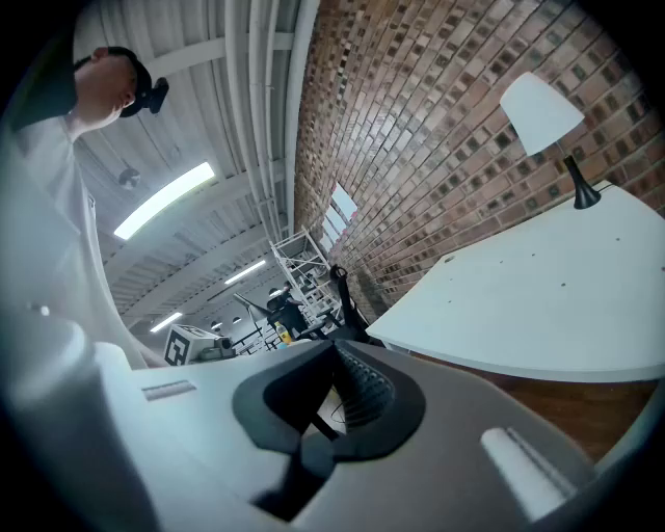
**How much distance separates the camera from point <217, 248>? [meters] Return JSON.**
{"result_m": 3.33}

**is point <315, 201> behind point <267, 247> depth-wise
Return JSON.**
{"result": false}

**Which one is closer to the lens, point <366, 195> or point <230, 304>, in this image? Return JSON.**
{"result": "point <366, 195>"}

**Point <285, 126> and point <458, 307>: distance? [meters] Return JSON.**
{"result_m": 2.67}

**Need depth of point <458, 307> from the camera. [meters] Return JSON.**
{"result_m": 0.32}

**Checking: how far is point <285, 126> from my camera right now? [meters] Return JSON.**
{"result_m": 1.73}

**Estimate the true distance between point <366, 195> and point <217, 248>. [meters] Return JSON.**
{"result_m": 3.80}

